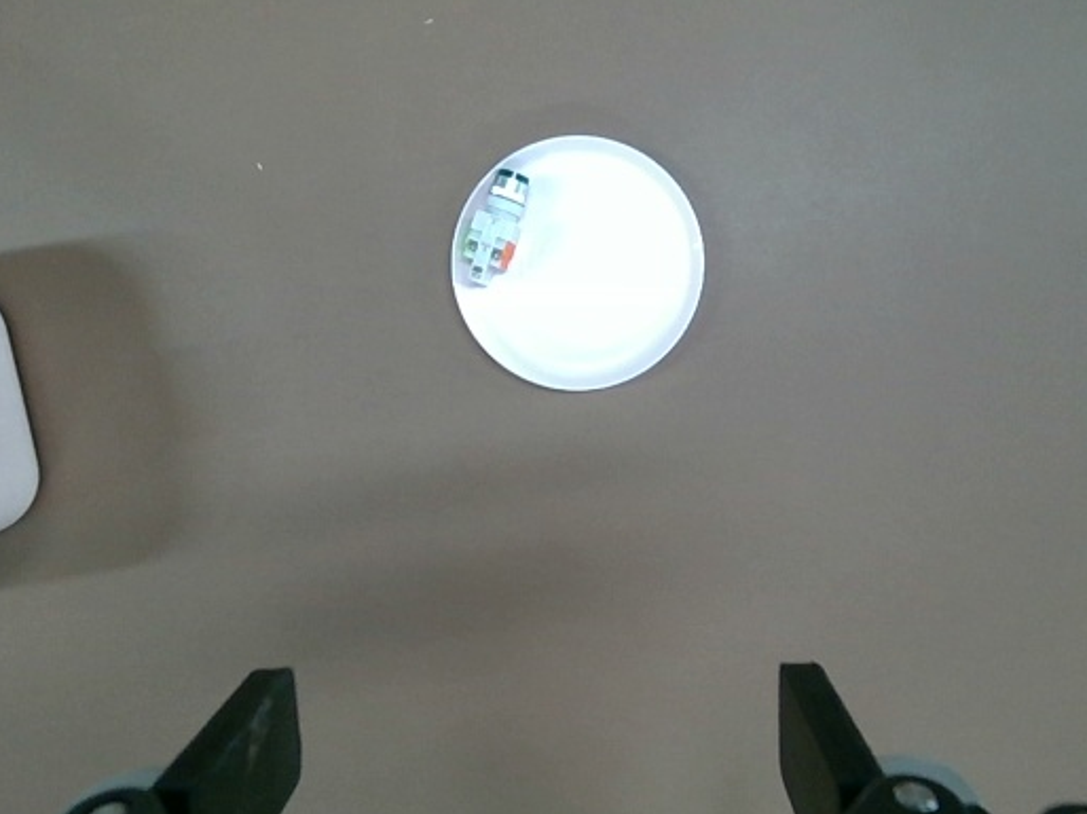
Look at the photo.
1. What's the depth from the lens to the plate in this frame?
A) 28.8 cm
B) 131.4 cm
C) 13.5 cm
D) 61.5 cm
D) 61.5 cm
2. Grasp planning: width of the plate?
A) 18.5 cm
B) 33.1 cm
A) 18.5 cm
